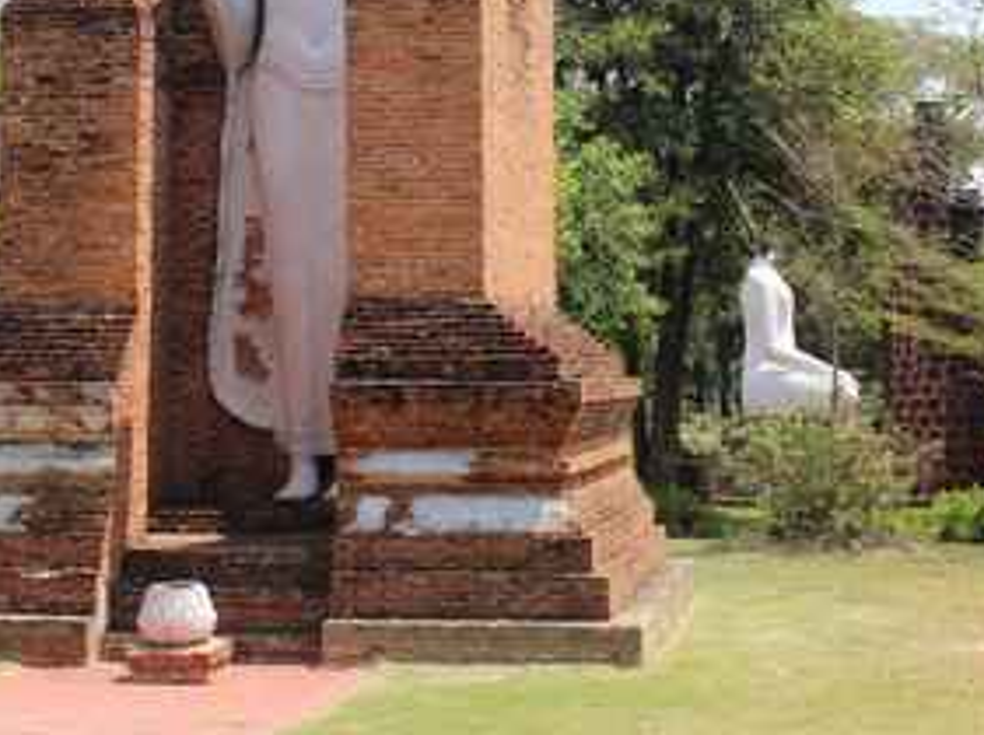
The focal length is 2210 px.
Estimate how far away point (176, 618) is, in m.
9.422
